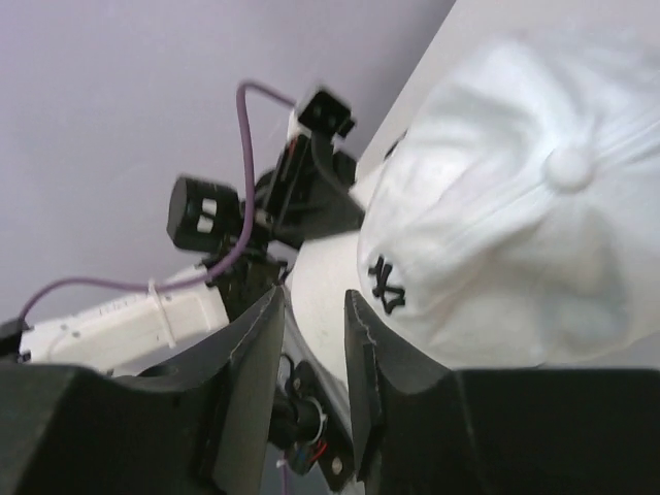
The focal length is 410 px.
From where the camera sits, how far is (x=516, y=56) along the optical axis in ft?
0.730

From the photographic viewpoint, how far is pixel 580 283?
0.691ft

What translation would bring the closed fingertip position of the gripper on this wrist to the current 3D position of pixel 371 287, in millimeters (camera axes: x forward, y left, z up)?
(106, -32, -5)

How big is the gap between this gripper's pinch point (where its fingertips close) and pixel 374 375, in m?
0.076

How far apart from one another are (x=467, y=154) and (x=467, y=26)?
1.595 ft

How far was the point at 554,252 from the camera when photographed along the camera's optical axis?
0.205 meters

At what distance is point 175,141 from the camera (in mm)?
619

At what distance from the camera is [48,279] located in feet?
2.163

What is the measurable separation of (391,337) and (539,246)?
0.474 feet

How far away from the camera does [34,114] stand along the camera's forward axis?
1.723 ft

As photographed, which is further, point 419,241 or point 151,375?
point 419,241

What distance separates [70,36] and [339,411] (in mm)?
609

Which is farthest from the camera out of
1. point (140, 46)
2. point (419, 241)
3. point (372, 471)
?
point (140, 46)

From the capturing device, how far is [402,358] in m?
0.085

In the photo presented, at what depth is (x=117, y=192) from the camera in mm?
625

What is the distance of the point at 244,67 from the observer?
600 mm

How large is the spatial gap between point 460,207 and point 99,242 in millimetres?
629

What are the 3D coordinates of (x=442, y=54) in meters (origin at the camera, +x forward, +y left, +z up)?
(0.621, -0.174, 0.309)

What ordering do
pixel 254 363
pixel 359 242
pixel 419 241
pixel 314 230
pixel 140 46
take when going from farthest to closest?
1. pixel 140 46
2. pixel 314 230
3. pixel 359 242
4. pixel 419 241
5. pixel 254 363

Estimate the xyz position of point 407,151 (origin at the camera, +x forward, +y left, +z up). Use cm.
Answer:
(24.8, -4.8, 6.3)

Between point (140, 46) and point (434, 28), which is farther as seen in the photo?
point (434, 28)

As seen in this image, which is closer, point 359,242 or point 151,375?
point 151,375

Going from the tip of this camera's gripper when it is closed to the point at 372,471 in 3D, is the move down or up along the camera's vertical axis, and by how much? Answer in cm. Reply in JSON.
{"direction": "down", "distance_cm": 2.1}

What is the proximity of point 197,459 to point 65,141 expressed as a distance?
0.635 metres

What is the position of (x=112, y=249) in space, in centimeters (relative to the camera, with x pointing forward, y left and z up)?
(67.4, 36.5, 0.8)

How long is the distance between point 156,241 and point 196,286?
34.1cm

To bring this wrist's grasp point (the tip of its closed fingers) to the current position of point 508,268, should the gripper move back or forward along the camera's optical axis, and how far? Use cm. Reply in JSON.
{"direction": "forward", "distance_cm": 6.6}
